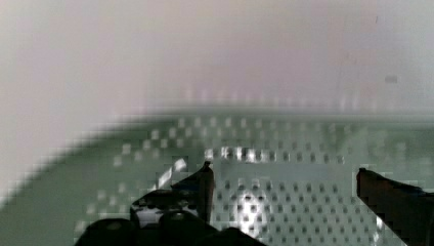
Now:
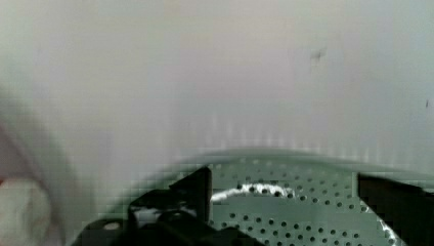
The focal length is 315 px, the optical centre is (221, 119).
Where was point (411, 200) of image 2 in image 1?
on the gripper
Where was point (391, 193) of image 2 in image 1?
on the gripper
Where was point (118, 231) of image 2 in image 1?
on the gripper
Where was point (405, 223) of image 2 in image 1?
on the gripper
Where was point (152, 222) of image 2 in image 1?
on the gripper
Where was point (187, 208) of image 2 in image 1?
on the gripper
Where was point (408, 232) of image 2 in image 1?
on the gripper
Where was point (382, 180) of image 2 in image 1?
on the gripper
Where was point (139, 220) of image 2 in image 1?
on the gripper
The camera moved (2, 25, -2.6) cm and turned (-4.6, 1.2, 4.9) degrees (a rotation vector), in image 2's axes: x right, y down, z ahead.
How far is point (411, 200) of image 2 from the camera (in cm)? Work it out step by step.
In image 1: it moves with the camera, so can't triangulate
Depth by eye ~ 12.6 cm
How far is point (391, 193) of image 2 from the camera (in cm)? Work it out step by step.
In image 1: it moves with the camera, so can't triangulate
Depth by eye ~ 14.2 cm
